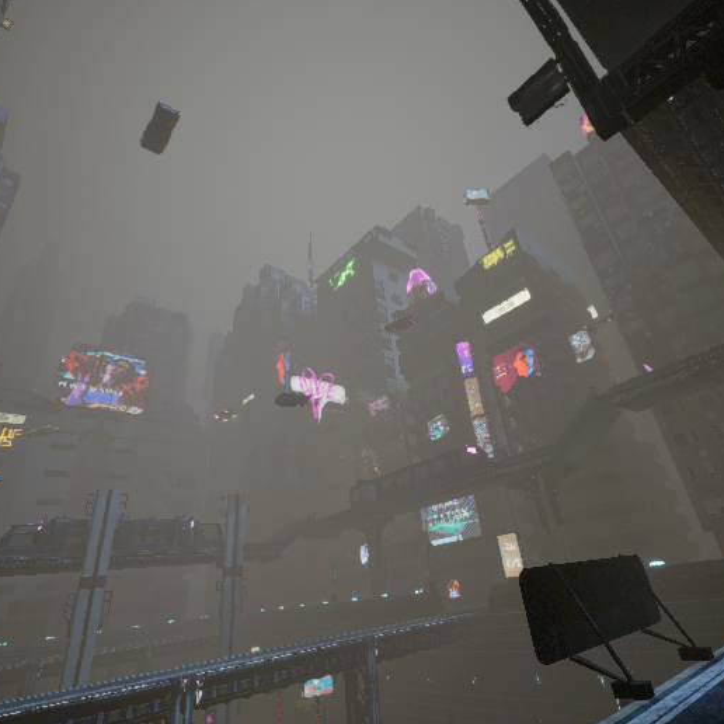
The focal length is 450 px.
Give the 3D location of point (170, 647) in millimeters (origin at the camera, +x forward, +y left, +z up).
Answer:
(70967, 27938, -41756)

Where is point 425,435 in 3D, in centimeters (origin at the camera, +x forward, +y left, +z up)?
(6880, -996, -1093)

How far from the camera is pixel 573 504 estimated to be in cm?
4808

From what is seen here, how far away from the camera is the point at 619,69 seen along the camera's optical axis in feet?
36.7

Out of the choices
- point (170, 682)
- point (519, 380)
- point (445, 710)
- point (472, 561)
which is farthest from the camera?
point (472, 561)

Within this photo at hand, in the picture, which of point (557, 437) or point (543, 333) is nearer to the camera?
point (557, 437)

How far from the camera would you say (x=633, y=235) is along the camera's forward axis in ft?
159

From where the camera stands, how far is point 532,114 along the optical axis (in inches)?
508

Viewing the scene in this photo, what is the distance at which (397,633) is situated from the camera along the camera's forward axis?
122 ft

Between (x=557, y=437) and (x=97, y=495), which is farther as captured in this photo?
(x=97, y=495)

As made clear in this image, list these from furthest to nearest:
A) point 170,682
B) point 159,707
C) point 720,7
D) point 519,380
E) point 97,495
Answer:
point 519,380 > point 97,495 > point 170,682 > point 159,707 > point 720,7

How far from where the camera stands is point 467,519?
5796 centimetres

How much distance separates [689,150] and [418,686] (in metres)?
50.9

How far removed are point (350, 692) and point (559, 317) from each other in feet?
154

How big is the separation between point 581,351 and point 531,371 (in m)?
10.6

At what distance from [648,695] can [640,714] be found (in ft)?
3.32

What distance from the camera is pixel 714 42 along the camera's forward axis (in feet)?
30.9

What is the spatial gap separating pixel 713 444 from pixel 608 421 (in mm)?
9413

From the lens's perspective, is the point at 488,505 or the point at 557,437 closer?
the point at 557,437

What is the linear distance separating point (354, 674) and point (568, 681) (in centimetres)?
1659

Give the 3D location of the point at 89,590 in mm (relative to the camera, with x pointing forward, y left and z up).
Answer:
(45516, 25608, -21315)

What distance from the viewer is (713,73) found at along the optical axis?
9451mm

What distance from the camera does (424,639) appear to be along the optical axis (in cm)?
3860
